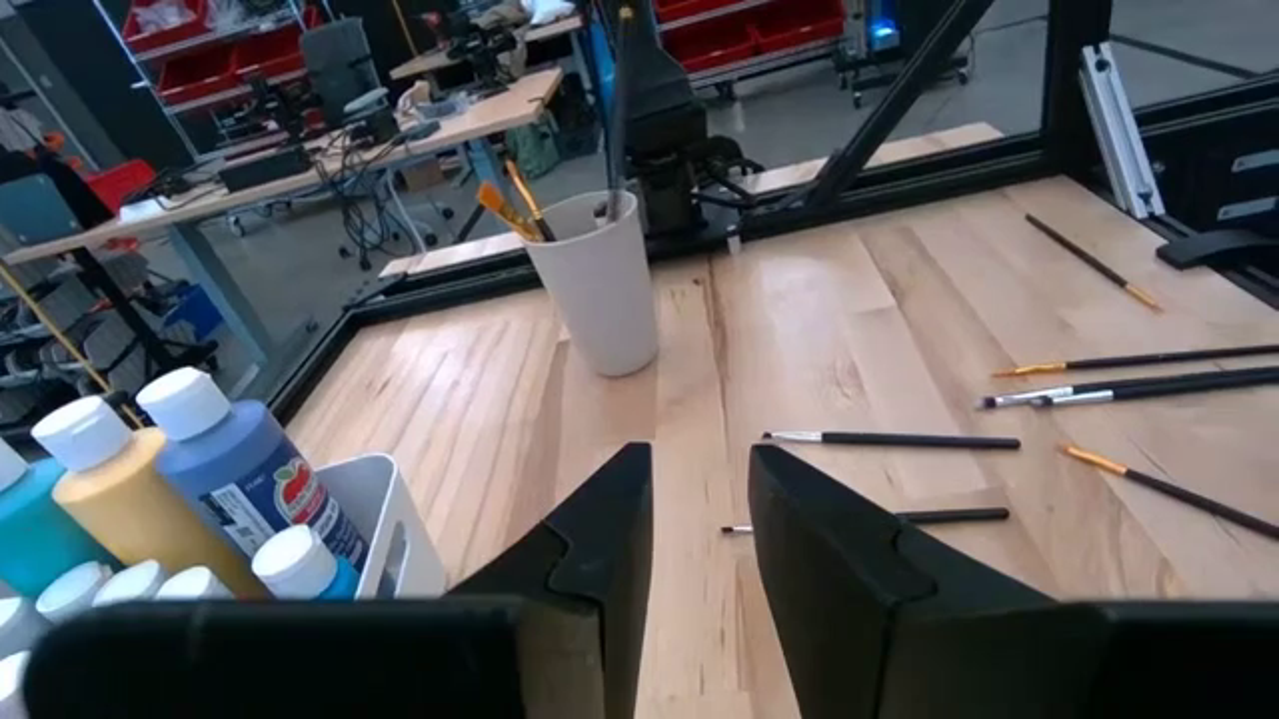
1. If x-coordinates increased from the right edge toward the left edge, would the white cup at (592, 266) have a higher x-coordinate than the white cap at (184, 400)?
No
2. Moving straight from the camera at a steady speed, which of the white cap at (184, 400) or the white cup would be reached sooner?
The white cap
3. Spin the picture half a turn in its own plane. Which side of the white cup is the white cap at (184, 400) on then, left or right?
Right
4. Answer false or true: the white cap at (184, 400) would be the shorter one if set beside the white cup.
True
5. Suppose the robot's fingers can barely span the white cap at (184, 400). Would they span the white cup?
No
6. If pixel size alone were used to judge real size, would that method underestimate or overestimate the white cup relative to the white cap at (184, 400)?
Underestimate
